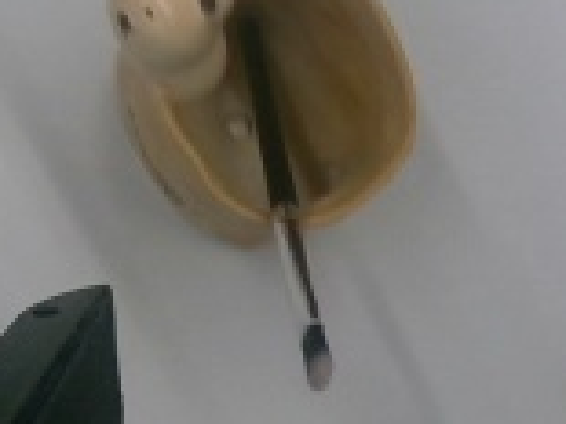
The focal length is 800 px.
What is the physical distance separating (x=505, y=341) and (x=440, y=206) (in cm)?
5.8

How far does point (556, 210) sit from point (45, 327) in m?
0.262

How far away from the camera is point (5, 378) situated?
0.076 metres

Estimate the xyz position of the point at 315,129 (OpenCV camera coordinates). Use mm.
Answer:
(12, -28, 282)

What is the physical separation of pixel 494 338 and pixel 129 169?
0.495 ft

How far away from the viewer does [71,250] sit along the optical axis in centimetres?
27.3

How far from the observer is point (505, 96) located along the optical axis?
31.2 centimetres

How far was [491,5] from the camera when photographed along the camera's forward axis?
0.314m

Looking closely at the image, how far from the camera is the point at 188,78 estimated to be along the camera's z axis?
201 mm

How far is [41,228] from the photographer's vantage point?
0.891ft

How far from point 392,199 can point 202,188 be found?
0.348 ft

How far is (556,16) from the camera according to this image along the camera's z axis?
0.320 metres

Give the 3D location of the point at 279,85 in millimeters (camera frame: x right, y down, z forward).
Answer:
(-1, -43, 283)

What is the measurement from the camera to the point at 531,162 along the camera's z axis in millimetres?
312

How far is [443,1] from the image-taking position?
0.310 meters

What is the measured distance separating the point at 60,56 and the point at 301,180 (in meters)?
0.093

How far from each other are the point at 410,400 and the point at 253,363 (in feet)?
0.203

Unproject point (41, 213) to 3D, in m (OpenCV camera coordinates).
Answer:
(-0.082, 0.001, 0.272)
